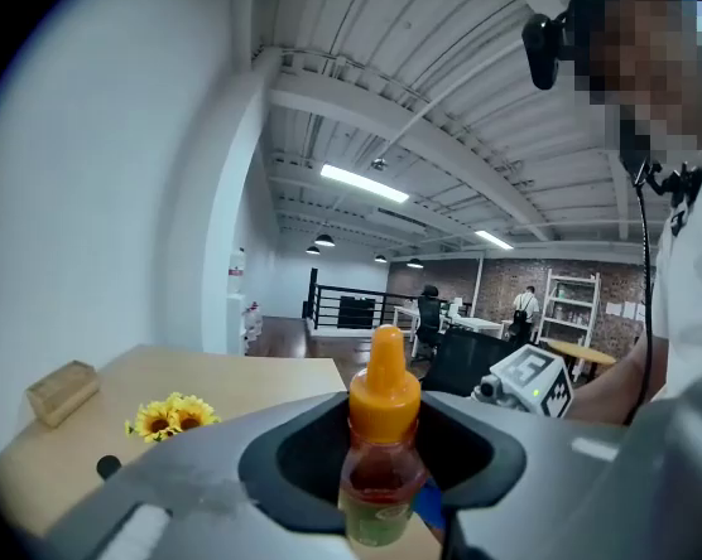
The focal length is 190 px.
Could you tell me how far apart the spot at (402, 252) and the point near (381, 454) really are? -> about 5.56 m
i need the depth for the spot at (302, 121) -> about 1.99 m
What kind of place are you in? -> I'm in a large, open office-like room with white walls and a brick wall at the back.
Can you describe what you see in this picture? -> My gripper is around a bottle with an orange pointed cap and reddish contents, near a light wooden table with yellow sunflowers and a small wooden object, while a person stands close by on the right and other people are in the background of a large room.
